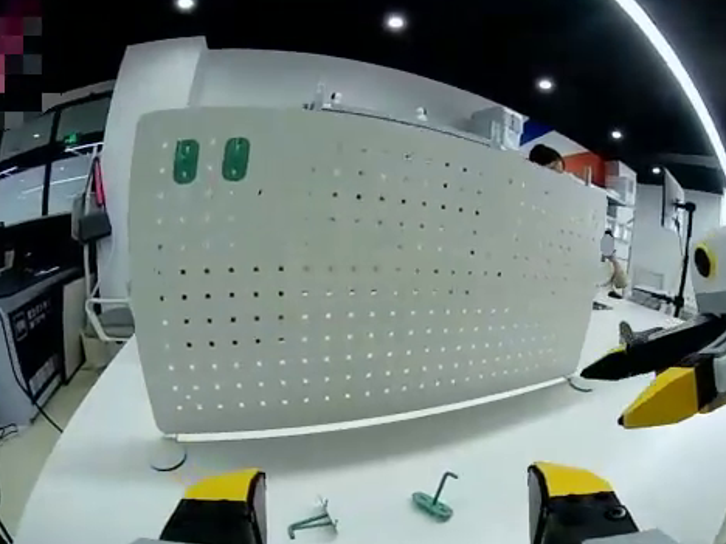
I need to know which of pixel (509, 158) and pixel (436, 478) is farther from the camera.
pixel (509, 158)

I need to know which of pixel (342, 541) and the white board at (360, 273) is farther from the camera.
the white board at (360, 273)

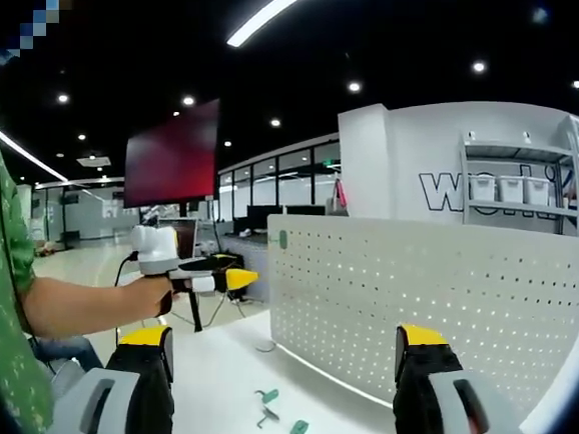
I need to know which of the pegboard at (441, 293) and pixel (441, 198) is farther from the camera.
pixel (441, 198)

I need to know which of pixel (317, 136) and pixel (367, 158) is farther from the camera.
pixel (317, 136)

